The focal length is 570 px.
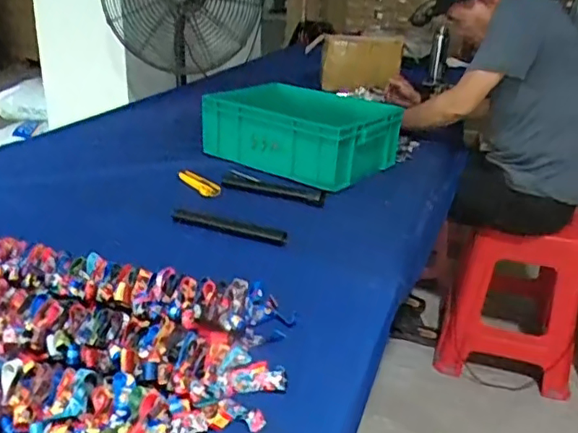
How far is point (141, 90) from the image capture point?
220.2cm

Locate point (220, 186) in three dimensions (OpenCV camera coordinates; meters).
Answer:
(-0.146, -0.064, 1.205)

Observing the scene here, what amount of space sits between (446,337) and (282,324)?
1175 mm

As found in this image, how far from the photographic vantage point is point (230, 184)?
122.0 centimetres

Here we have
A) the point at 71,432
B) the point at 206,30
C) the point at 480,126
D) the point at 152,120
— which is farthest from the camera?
the point at 206,30

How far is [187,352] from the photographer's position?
659 mm

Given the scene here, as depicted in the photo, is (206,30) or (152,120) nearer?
(152,120)

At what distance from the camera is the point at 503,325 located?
2.090 metres

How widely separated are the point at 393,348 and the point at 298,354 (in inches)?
49.27

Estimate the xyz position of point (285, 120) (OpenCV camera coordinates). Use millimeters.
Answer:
(-7, -212, 1246)

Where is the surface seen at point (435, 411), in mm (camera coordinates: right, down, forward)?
(429, 573, 1667)

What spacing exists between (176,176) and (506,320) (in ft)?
4.737

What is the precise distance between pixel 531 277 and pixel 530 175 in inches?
27.49

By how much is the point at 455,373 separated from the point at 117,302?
4.374 feet

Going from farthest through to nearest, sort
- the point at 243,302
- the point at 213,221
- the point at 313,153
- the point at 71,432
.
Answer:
the point at 313,153, the point at 213,221, the point at 243,302, the point at 71,432

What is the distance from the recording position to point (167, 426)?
57.2 centimetres

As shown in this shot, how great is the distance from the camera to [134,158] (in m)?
1.289

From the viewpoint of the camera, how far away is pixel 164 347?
0.677 m

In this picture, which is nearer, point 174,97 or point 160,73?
point 174,97

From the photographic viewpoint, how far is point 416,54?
205.3 cm

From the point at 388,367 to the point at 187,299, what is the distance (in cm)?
115.3

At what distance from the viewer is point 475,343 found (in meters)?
1.751

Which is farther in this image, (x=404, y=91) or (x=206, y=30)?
(x=206, y=30)
